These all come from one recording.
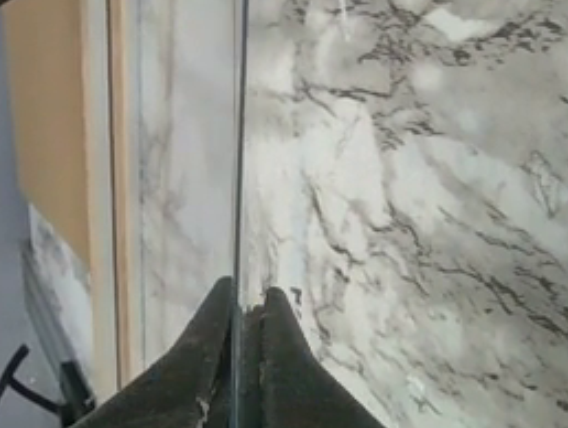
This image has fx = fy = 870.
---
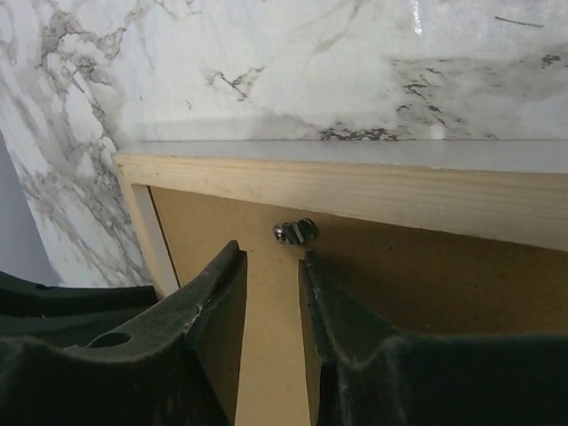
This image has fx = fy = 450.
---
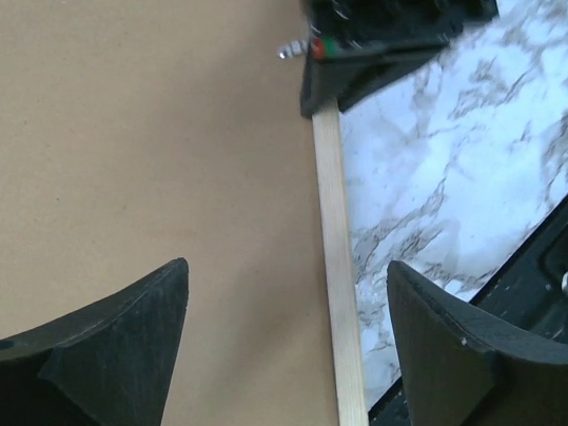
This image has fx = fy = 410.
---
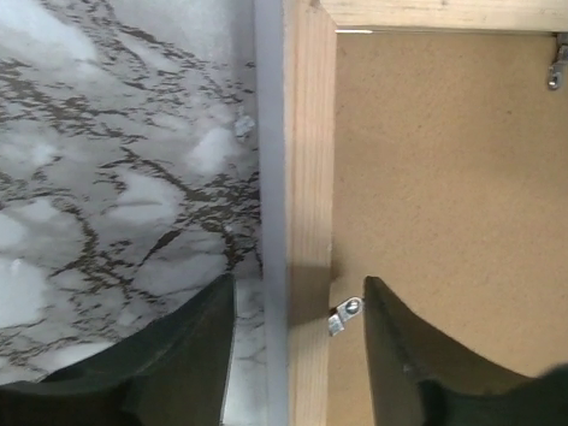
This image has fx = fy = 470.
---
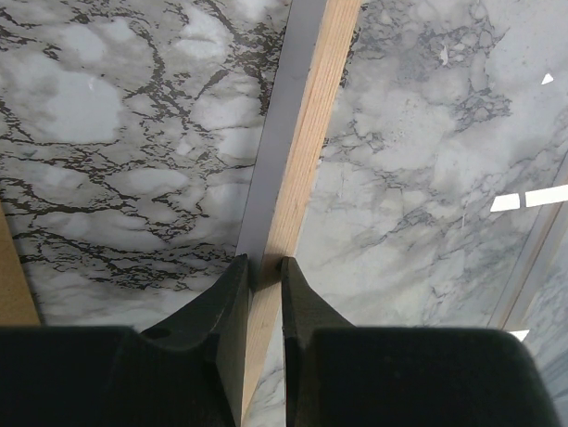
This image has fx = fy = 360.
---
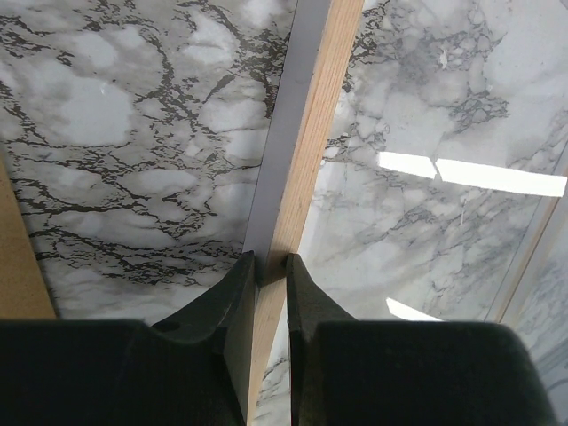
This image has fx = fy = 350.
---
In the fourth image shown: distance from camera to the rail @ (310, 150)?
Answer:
127 millimeters.
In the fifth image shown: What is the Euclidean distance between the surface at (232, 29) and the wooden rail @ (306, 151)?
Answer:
49 millimeters.
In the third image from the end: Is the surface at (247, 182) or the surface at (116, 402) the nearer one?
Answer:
The surface at (116, 402).
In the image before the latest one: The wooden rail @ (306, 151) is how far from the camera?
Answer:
134 millimeters.
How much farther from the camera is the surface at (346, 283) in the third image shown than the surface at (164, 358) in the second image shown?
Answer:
158 millimeters.
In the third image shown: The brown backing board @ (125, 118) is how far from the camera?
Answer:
260 millimeters.
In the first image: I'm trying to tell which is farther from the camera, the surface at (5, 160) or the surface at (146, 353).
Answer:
The surface at (5, 160).
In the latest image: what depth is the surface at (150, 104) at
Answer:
116 millimeters.
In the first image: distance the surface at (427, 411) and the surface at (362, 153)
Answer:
61 millimeters.
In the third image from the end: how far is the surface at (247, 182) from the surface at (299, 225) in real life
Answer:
24 millimeters.
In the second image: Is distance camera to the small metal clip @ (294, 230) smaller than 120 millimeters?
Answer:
No.
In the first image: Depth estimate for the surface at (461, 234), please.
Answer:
172 millimeters.
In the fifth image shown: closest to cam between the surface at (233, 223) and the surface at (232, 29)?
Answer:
The surface at (232, 29).
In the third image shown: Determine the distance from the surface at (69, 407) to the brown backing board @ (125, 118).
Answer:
214 millimeters.
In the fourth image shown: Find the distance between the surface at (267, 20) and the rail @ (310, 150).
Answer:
34 millimeters.
